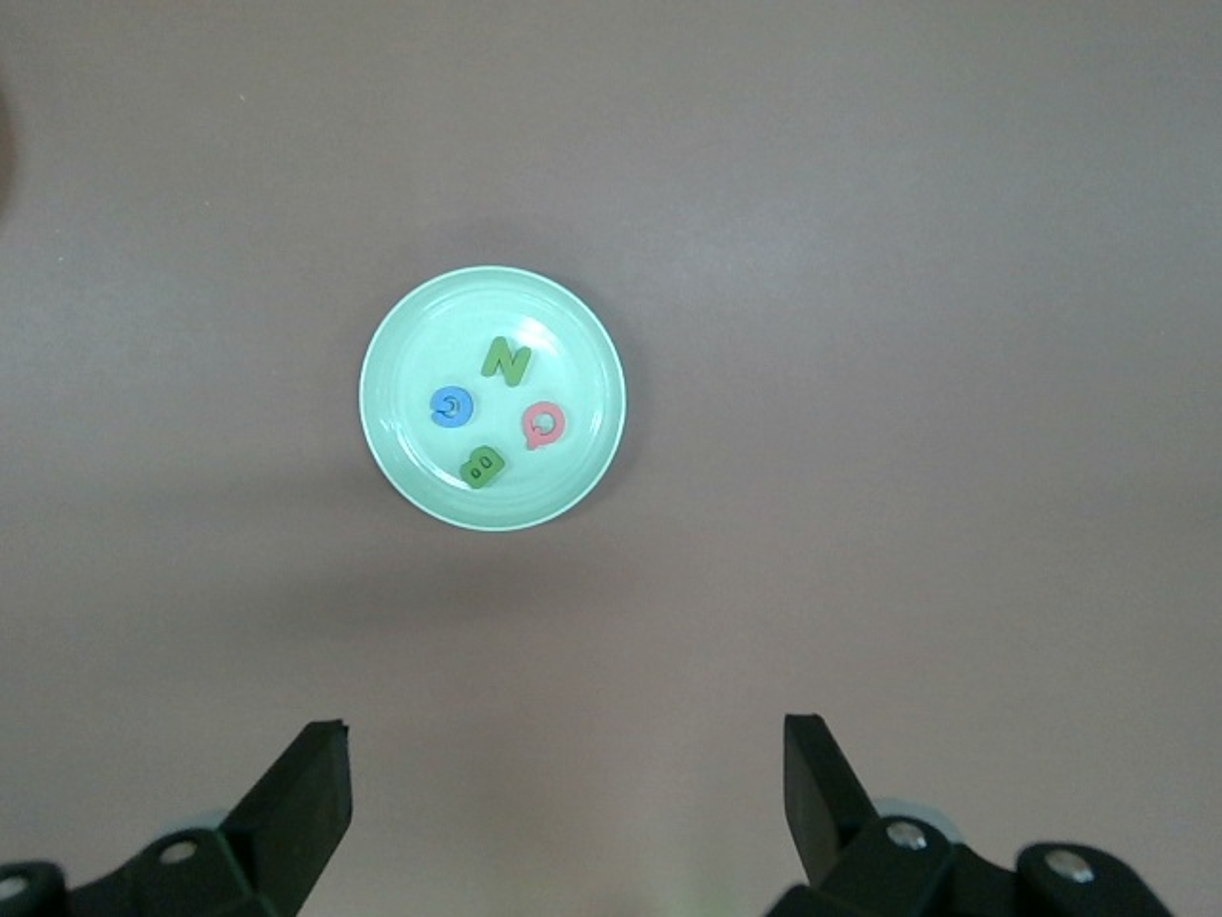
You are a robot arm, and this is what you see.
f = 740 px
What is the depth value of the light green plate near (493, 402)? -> About 57.3cm
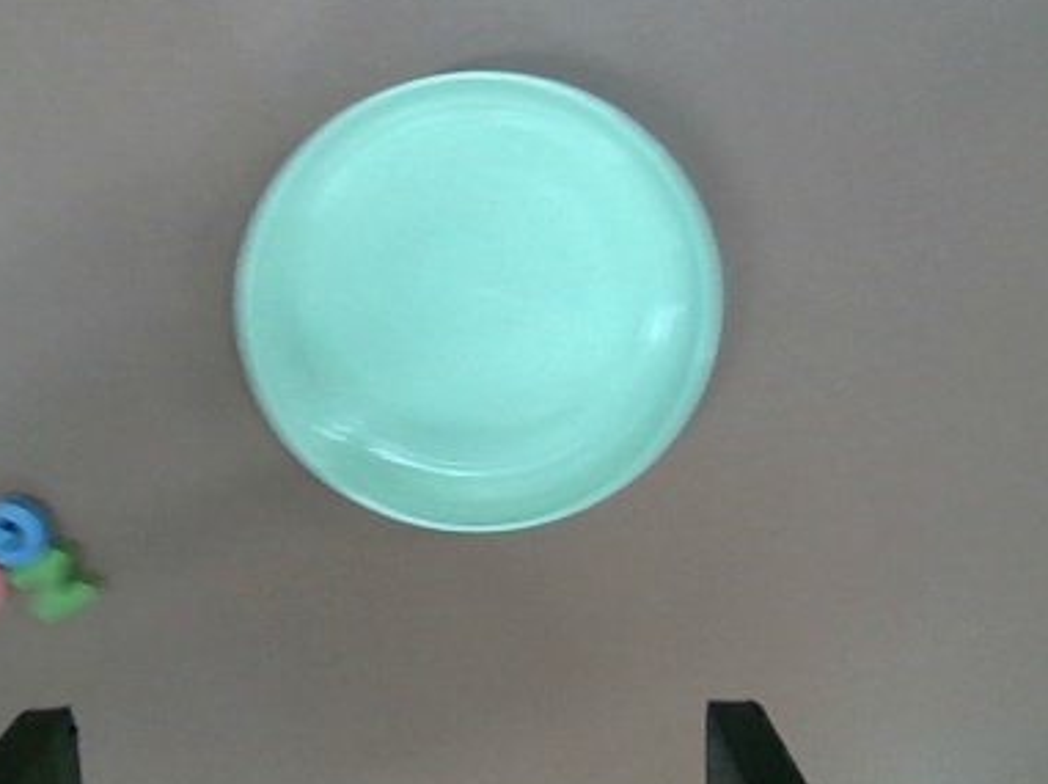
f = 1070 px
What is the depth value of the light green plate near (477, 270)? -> About 46.0cm
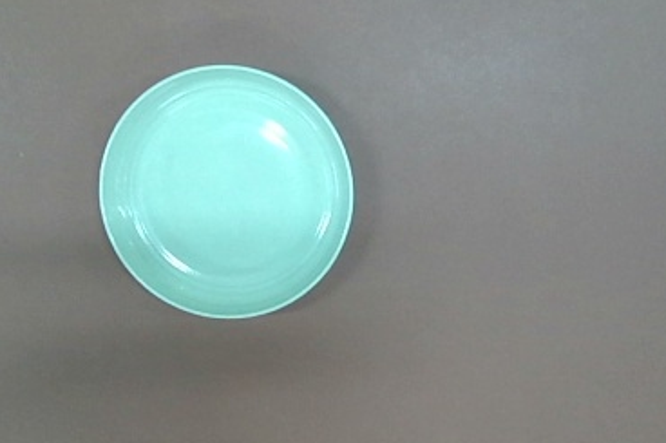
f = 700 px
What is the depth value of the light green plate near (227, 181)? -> About 56.5cm
